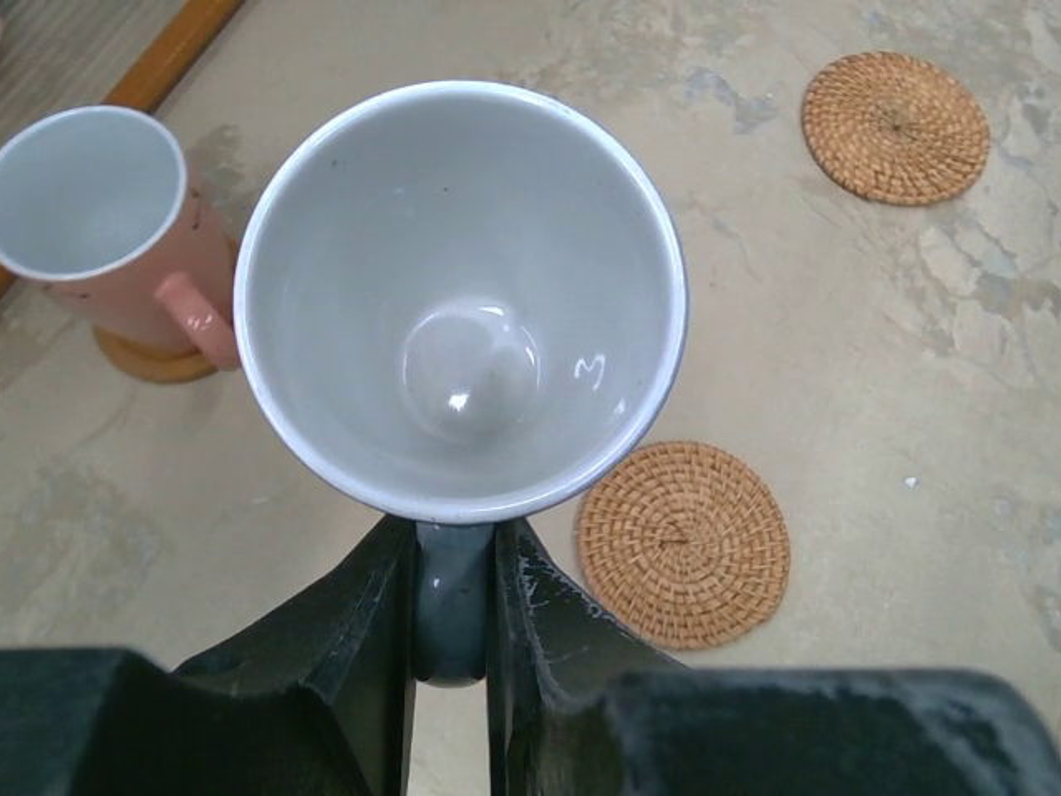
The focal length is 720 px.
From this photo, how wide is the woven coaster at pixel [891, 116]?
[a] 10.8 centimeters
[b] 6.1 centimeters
[a] 10.8 centimeters

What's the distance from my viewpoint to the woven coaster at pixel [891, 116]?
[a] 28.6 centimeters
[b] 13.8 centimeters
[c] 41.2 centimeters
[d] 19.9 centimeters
[c] 41.2 centimeters

